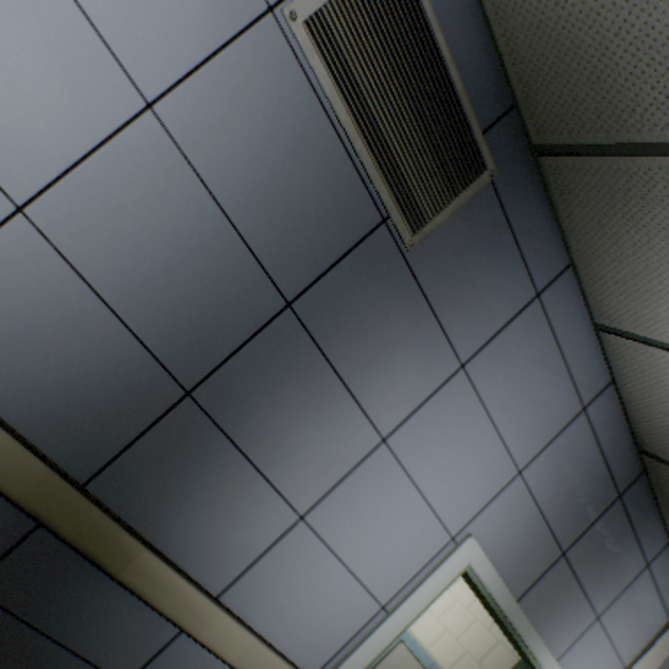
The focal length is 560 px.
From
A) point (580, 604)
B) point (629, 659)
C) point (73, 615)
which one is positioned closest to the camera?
point (73, 615)

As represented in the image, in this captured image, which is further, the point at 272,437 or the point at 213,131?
the point at 272,437

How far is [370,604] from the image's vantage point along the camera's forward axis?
9.12 feet

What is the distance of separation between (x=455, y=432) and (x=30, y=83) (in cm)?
219

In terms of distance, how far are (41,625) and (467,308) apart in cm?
210

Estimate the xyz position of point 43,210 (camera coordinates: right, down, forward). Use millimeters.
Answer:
(-853, -363, 1545)

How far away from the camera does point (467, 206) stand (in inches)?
93.1

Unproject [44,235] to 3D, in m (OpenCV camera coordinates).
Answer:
(-0.86, -0.30, 1.57)

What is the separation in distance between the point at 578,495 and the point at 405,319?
1.77 m

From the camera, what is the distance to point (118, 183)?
1.64 metres

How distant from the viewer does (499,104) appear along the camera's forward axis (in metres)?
2.30

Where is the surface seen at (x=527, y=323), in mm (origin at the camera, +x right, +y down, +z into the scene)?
(863, -51, 2751)

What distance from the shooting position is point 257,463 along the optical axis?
2.20 m

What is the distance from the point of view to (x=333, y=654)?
2.75 metres

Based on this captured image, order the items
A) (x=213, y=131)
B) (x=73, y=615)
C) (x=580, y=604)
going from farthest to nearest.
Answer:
(x=580, y=604)
(x=73, y=615)
(x=213, y=131)

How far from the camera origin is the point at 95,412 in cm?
180

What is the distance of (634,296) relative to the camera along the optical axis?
2.60 m

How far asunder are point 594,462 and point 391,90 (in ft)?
7.88

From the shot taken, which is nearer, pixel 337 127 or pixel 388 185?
pixel 337 127

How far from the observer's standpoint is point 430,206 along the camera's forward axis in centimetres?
226

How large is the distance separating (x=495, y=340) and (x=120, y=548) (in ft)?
5.96

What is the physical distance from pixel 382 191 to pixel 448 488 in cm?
149

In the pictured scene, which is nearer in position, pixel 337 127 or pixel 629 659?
pixel 337 127
